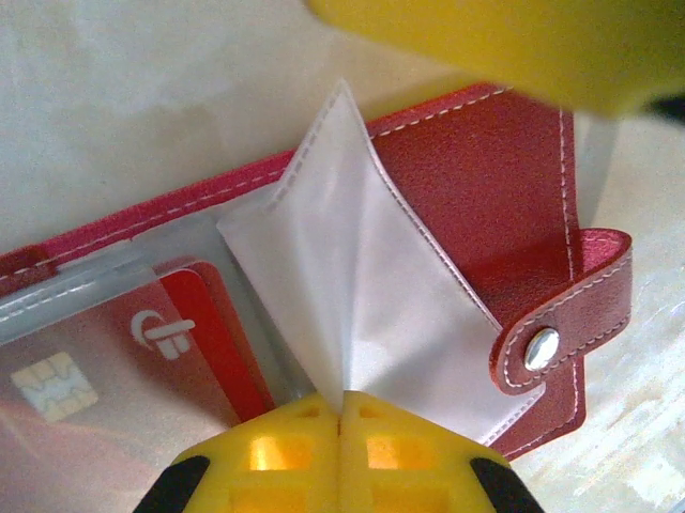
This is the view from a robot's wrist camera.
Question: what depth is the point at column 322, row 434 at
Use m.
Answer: 0.071

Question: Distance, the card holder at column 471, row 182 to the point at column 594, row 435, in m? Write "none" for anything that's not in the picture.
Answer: 0.112

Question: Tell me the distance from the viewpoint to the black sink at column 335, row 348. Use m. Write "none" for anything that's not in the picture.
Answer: none

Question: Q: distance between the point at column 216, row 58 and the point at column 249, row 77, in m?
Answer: 0.006

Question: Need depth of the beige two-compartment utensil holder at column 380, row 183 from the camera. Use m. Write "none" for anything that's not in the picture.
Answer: none

